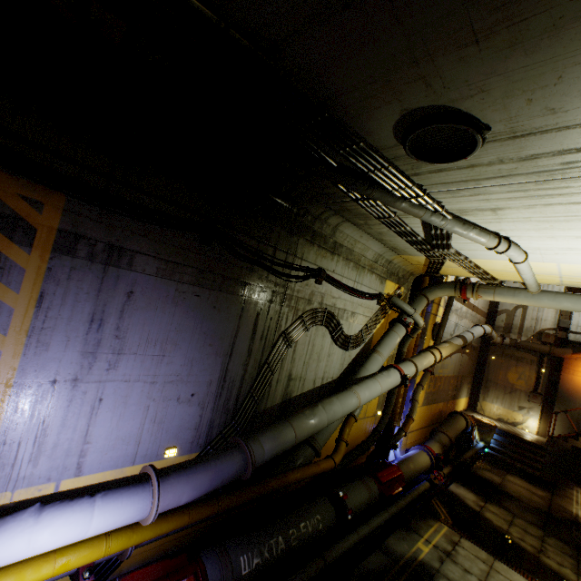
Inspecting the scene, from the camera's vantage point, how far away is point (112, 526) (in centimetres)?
324

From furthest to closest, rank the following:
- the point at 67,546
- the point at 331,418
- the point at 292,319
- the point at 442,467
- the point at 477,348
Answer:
the point at 477,348 > the point at 442,467 > the point at 292,319 > the point at 331,418 > the point at 67,546

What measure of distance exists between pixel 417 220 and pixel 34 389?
6538 millimetres

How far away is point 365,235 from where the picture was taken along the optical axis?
293 inches

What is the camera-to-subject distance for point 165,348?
461cm

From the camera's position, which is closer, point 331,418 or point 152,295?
point 152,295

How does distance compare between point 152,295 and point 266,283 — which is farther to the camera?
point 266,283

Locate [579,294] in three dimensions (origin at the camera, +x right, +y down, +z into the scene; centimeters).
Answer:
(759, 11, 763)

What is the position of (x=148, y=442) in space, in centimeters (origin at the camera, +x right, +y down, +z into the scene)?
(-226, 242, 463)

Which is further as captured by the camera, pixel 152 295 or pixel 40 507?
pixel 152 295

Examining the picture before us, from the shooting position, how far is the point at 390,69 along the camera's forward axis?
2518mm

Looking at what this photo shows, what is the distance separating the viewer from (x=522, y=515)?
9.68 m

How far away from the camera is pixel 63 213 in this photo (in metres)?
3.52

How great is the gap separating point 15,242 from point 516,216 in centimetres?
680

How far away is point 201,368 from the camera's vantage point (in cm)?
511

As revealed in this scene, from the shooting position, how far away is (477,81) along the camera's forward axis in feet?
7.96

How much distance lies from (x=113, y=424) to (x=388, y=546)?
22.6ft

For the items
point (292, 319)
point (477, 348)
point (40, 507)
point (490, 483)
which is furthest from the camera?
point (477, 348)

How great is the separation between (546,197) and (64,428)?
278 inches

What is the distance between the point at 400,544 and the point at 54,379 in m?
8.23

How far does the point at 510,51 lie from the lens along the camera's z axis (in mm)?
2125

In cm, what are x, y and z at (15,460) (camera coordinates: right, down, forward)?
(-334, 207, 353)

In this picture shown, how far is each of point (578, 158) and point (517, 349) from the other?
18.0 meters
